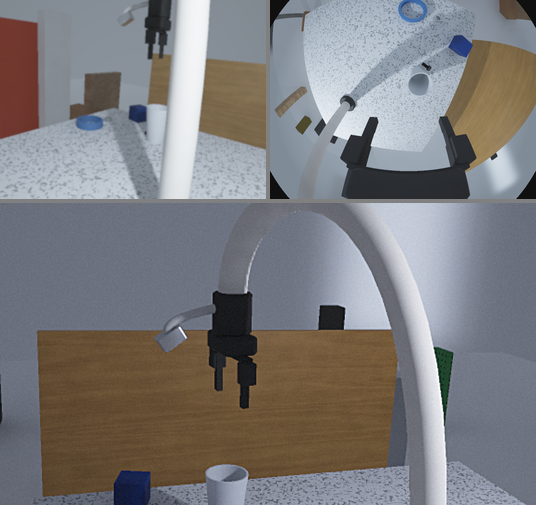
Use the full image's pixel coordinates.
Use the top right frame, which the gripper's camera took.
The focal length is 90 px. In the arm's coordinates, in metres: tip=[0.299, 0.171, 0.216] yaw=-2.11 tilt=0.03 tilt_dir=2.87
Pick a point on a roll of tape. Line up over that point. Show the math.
Roll of tape: pixel (415, 1)
Spot straight below the gripper: (407, 69)
Gap right in the picture ≈ 0.039 m
Gap up in the picture ≈ 0.261 m
Picture right, in the arm's axes = (cos(yaw), sin(yaw)) = (cos(-2.11), sin(-2.11)) = (-0.513, -0.858)
Picture up, in the arm's axes = (-sin(yaw), cos(yaw)) = (0.858, -0.513)
Move = gap right × picture right + gap up × picture up = 0.039 × (-0.513, -0.858) + 0.261 × (0.858, -0.513) = (0.204, -0.167) m
Target = tip + move = (0.299, 0.171) + (0.204, -0.167) = (0.503, 0.004) m
Length of the move = √(0.204² + (-0.167)²) = 0.264 m
Lined up already (within 0.02 m)? 0.264 ≥ 0.02, so no
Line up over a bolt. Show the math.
Bolt: pixel (426, 66)
Spot straight below the gripper: (407, 69)
Gap right in the picture ≈ 0.072 m
Gap up in the picture ≈ 0.015 m
Picture right, in the arm's axes = (cos(yaw), sin(yaw)) = (cos(-2.11), sin(-2.11)) = (-0.513, -0.858)
Picture up, in the arm's axes = (-sin(yaw), cos(yaw)) = (0.858, -0.513)
Move = gap right × picture right + gap up × picture up = 0.072 × (-0.513, -0.858) + 0.015 × (0.858, -0.513) = (-0.024, -0.069) m
Target = tip + move = (0.299, 0.171) + (-0.024, -0.069) = (0.275, 0.102) m
Length of the move = √((-0.024)² + (-0.069)²) = 0.073 m
Lined up already (within 0.02 m)? 0.073 ≥ 0.02, so no
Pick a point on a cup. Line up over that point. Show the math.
Cup: pixel (419, 82)
Spot straight below the gripper: (407, 69)
Gap right in the picture ≈ 0.042 m
Gap up in the picture ≈ -0.040 m
Picture right, in the arm's axes = (cos(yaw), sin(yaw)) = (cos(-2.11), sin(-2.11)) = (-0.513, -0.858)
Picture up, in the arm's axes = (-sin(yaw), cos(yaw)) = (0.858, -0.513)
Move = gap right × picture right + gap up × picture up = 0.042 × (-0.513, -0.858) + (-0.040) × (0.858, -0.513) = (-0.056, -0.016) m
Target = tip + move = (0.299, 0.171) + (-0.056, -0.016) = (0.243, 0.155) m
Length of the move = √((-0.056)² + (-0.016)²) = 0.058 m
Lined up already (within 0.02 m)? 0.058 ≥ 0.02, so no
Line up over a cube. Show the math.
Cube: pixel (461, 45)
Spot straight below the gripper: (407, 69)
Gap right in the picture ≈ 0.177 m
Gap up in the picture ≈ 0.106 m
Picture right, in the arm's axes = (cos(yaw), sin(yaw)) = (cos(-2.11), sin(-2.11)) = (-0.513, -0.858)
Picture up, in the arm's axes = (-sin(yaw), cos(yaw)) = (0.858, -0.513)
Move = gap right × picture right + gap up × picture up = 0.177 × (-0.513, -0.858) + 0.106 × (0.858, -0.513) = (0.000, -0.206) m
Target = tip + move = (0.299, 0.171) + (0.000, -0.206) = (0.299, -0.035) m
Length of the move = √(0.000² + (-0.206)²) = 0.206 m
Lined up already (within 0.02 m)? 0.206 ≥ 0.02, so no
